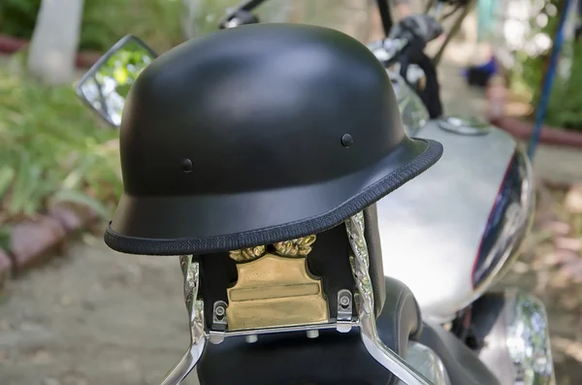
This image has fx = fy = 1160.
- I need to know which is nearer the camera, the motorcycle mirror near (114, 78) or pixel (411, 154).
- It's pixel (411, 154).
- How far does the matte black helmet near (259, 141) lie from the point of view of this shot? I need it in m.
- About 1.036 meters from the camera.
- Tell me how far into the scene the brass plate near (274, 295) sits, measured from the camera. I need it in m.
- Maybe 1.111 meters.
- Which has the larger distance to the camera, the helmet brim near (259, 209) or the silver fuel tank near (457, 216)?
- It's the silver fuel tank.
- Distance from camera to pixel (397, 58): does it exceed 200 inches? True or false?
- False.
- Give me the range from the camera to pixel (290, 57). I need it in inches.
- 41.4 inches, roughly.
